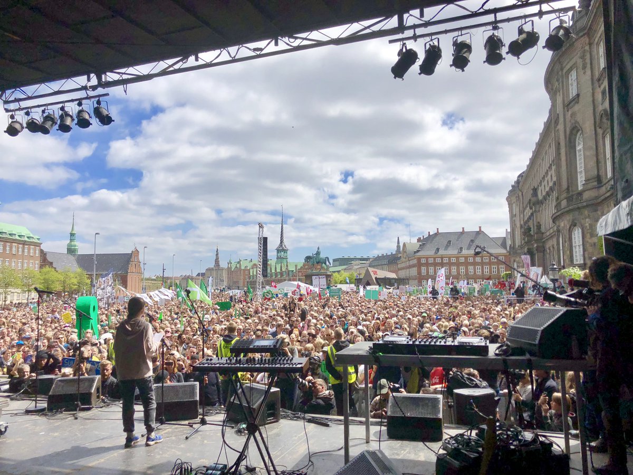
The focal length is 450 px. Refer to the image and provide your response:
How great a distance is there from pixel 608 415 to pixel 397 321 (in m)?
11.6

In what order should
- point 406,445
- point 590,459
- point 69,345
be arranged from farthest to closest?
point 69,345, point 406,445, point 590,459

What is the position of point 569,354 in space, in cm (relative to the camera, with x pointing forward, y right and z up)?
(357, 198, -92)

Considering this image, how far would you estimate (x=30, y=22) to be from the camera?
246 inches

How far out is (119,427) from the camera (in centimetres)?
589

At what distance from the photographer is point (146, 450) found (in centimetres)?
493

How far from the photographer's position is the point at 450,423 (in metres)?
6.10

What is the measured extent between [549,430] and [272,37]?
6587mm

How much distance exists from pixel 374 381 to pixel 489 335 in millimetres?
3323

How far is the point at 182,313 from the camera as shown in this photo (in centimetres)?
2294

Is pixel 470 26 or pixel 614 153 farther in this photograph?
pixel 470 26

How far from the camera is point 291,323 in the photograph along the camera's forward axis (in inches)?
650

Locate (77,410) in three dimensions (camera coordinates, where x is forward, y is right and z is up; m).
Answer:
(6.62, -3.48, -2.51)

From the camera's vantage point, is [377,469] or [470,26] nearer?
[377,469]

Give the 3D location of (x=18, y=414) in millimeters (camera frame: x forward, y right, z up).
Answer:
(6723, -4409, -2608)

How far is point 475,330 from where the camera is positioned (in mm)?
11070

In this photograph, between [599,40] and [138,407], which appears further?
[599,40]

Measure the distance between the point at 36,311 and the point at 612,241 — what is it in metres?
33.5

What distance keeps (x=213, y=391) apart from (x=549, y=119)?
140ft

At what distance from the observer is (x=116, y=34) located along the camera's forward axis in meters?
6.88

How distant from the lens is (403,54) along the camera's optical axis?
748 cm

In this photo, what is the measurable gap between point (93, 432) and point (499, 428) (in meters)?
4.76

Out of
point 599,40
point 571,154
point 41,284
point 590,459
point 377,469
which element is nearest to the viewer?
point 377,469
